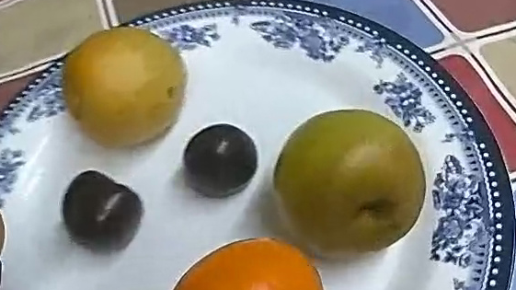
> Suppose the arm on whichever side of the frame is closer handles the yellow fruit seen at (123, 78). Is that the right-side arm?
no
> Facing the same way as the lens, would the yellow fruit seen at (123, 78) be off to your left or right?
left
